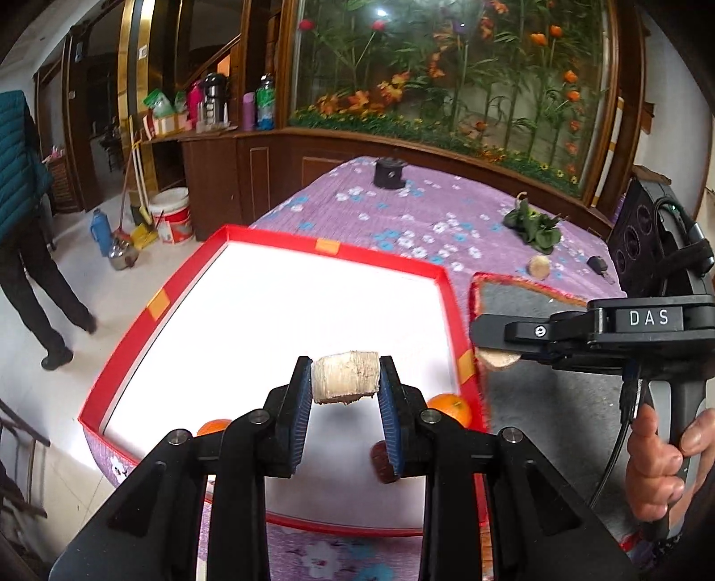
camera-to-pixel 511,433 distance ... 63 millimetres
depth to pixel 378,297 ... 273 millimetres
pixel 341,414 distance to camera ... 174 millimetres
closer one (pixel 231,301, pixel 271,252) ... pixel 231,301
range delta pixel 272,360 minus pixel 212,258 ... -77 millimetres
